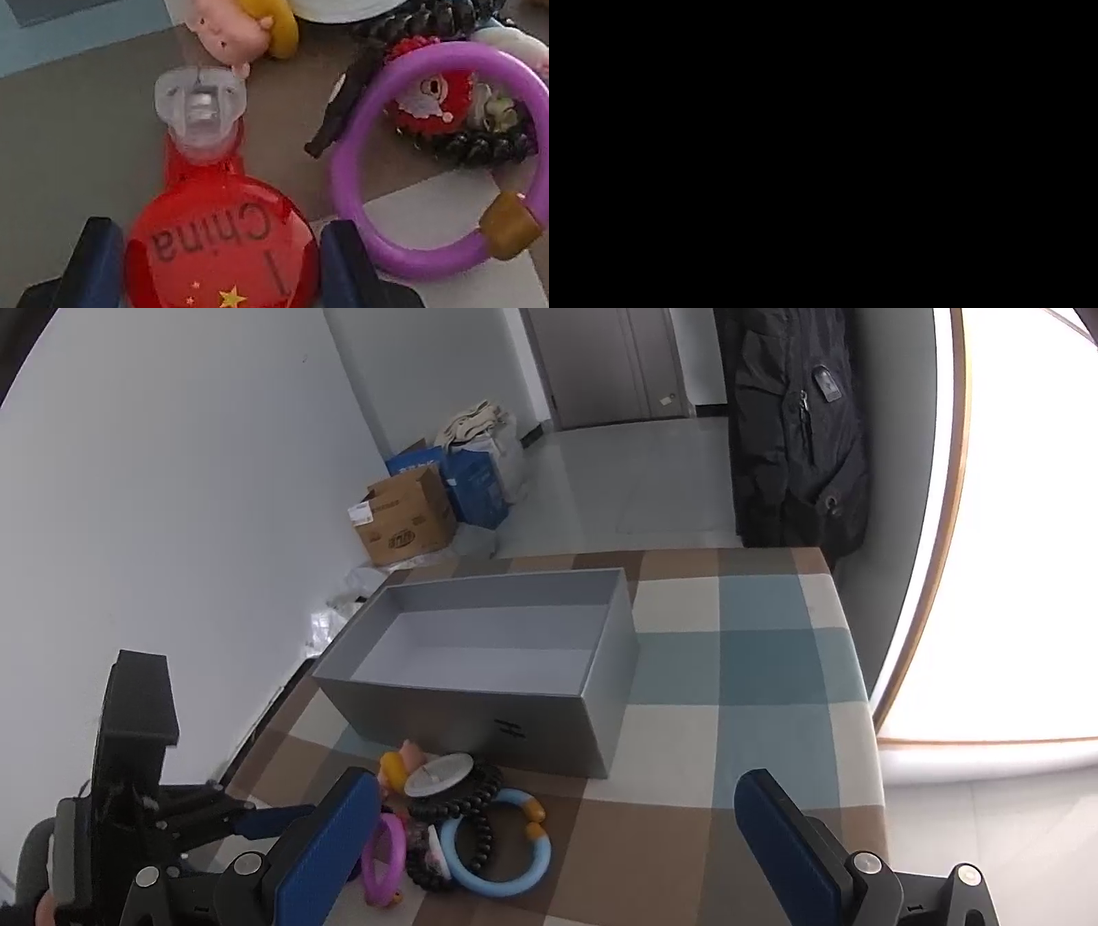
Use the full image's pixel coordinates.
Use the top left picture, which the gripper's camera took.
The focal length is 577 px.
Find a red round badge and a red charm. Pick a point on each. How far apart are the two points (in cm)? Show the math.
Red round badge: at (219, 277), depth: about 10.6 cm
Red charm: at (429, 105), depth: about 12.4 cm
Difference in the image plane: about 5.8 cm
Depth difference = 12.4 - 10.6 = 1.8 cm
Total distance = sqrt(difference in the image plane^2 + depth difference^2) = sqrt(5.8^2 + 1.8^2) = 6.1 cm
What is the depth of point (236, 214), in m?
0.113
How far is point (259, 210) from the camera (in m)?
0.113
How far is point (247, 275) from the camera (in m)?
0.106
